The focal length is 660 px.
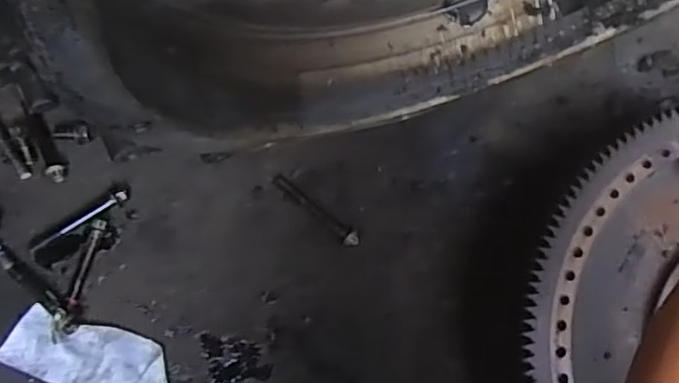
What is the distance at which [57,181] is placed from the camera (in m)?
0.616

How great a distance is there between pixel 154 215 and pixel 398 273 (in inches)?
9.64

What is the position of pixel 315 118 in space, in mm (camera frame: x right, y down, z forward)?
(-16, -50, 453)

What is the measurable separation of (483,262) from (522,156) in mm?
121

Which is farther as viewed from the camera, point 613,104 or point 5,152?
point 613,104

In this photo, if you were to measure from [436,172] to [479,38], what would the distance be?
0.176 m

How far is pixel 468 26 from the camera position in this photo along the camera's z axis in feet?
1.769

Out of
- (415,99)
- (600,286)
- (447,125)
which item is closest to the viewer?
(415,99)

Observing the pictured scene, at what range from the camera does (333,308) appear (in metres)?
0.631

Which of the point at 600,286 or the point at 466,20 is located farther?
the point at 600,286

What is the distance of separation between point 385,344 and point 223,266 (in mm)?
175

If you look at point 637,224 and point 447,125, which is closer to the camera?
point 637,224

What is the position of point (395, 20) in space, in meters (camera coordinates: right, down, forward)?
(0.044, -0.135, 0.521)

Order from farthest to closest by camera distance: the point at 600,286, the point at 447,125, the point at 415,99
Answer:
the point at 447,125 → the point at 600,286 → the point at 415,99

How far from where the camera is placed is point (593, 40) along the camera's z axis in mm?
533

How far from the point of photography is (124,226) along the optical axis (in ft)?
2.083

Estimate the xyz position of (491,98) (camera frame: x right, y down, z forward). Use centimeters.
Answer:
(16.1, -9.9, 69.0)

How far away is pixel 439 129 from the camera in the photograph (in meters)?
0.677

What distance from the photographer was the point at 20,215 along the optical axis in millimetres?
629

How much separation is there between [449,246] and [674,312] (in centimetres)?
35.5

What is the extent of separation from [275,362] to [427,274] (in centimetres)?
17.5

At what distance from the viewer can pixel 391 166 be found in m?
0.664

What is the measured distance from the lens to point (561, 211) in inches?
22.83
